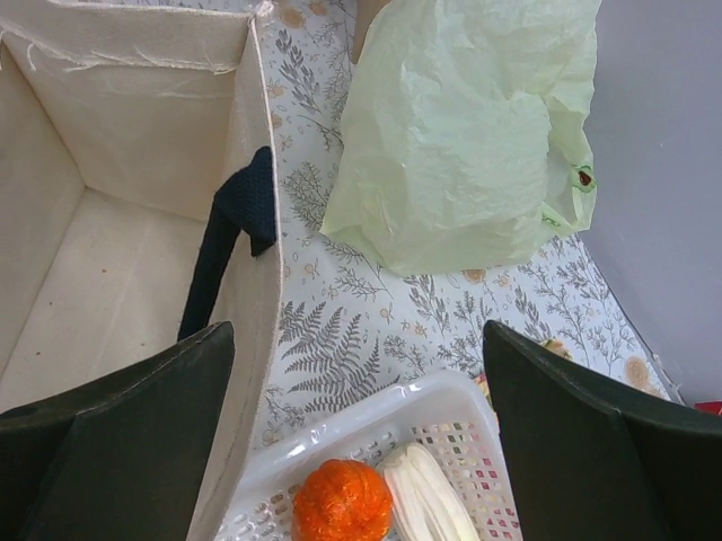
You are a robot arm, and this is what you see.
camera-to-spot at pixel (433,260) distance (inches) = 16.7
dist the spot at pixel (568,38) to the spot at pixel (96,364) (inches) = 16.6
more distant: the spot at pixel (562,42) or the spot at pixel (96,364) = spot at pixel (96,364)
